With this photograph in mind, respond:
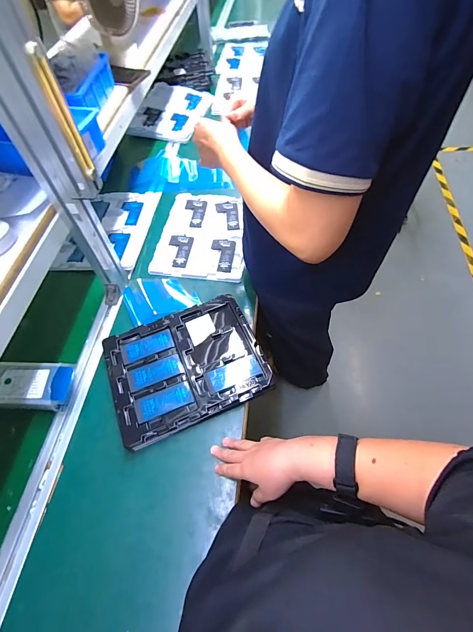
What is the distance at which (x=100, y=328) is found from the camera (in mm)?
678

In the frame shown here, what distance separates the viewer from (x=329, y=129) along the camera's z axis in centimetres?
27.0

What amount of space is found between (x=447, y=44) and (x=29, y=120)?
46.8 centimetres

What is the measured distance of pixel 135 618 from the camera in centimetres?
41.8

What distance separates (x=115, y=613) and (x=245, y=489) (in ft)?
0.744

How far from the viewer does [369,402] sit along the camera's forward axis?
1.697 meters

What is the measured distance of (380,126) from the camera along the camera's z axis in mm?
282

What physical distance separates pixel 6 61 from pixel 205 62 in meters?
1.249

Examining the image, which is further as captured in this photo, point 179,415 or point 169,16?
point 169,16

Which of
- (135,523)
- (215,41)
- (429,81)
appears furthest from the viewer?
(215,41)

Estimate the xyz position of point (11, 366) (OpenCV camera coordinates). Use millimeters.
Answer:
(-397, 89, 562)

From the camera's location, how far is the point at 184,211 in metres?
0.852

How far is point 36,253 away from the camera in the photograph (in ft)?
1.658

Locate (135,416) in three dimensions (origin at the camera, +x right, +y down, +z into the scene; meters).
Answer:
(-0.172, 0.172, 0.544)

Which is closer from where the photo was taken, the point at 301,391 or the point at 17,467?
the point at 17,467

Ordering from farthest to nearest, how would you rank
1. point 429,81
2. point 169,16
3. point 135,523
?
point 169,16
point 135,523
point 429,81

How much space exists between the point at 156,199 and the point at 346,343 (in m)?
1.327

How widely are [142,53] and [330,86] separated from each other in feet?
2.825

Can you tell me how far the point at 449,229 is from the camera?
1.809 metres

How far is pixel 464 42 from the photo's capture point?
270 mm

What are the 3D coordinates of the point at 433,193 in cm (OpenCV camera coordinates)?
(124.8, -77.8, 201.9)

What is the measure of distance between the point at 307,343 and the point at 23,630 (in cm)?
73.1

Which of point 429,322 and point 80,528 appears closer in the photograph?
point 80,528
